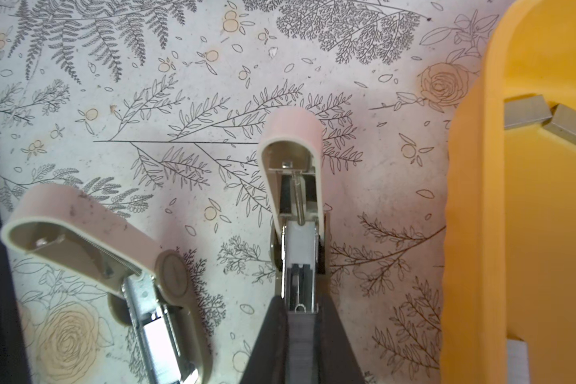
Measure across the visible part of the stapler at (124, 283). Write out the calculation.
Actual span ≈ 10.9 cm
Endpoints: (34, 186), (209, 375)
Apparent span = √((209 - 34)² + (375 - 186)²) = 258 px
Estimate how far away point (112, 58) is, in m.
0.189
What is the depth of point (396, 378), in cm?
12.6
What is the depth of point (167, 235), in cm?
15.5
